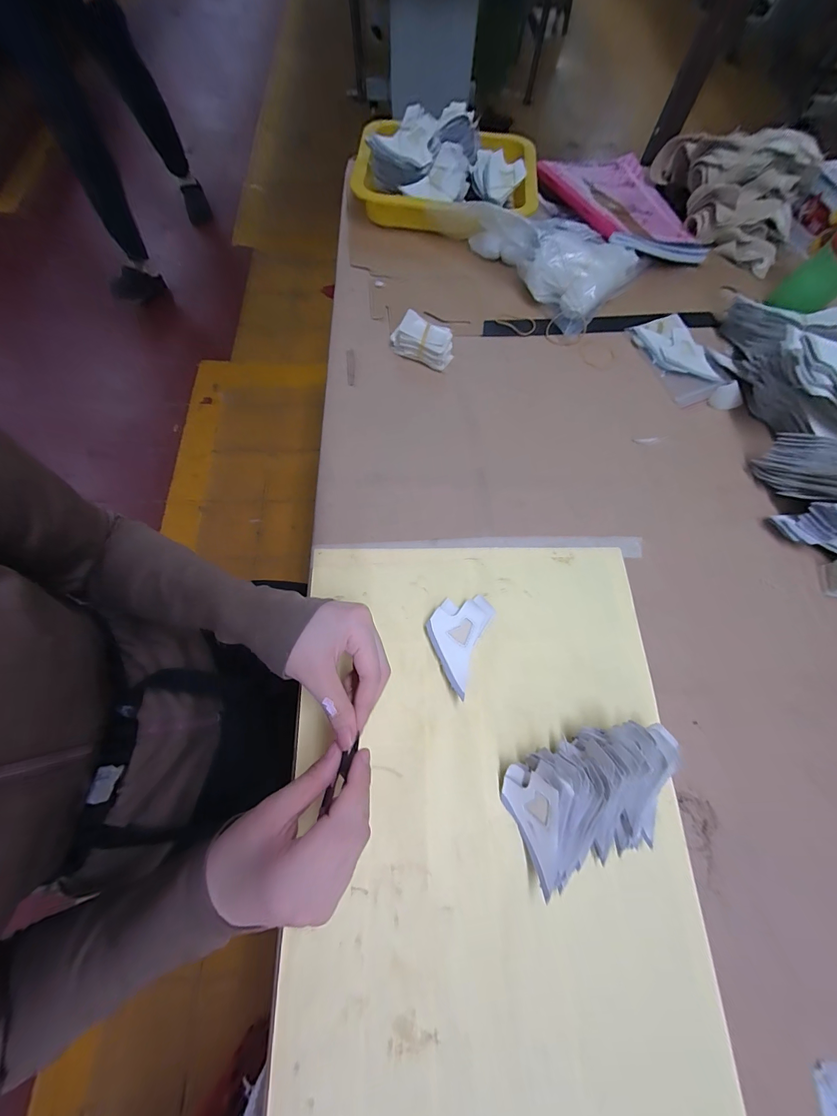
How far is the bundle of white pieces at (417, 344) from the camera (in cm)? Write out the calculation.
Opposite edges: (394, 329), (452, 358)
Physical size ≈ 7.8 cm
Size in the image = √((452 - 394)² + (358 - 329)²) = 65 px
Focal length ≈ 370 px
Distance from the camera = focal length × physical size / size in the image = 370 × 7.8 / 65 = 44.4 cm
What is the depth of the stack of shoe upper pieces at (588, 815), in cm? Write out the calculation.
Opposite edges: (519, 831), (679, 753)
Physical size ≈ 13.5 cm
Size in the image = √((679 - 519)² + (831 - 753)²) = 178 px
Distance from the camera = focal length × physical size / size in the image = 370 × 13.5 / 178 = 28.1 cm
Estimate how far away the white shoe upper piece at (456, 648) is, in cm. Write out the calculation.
Opposite edges: (485, 598), (452, 690)
Physical size ≈ 9.1 cm
Size in the image = √((485 - 452)² + (690 - 598)²) = 98 px
Distance from the camera = focal length × physical size / size in the image = 370 × 9.1 / 98 = 34.4 cm
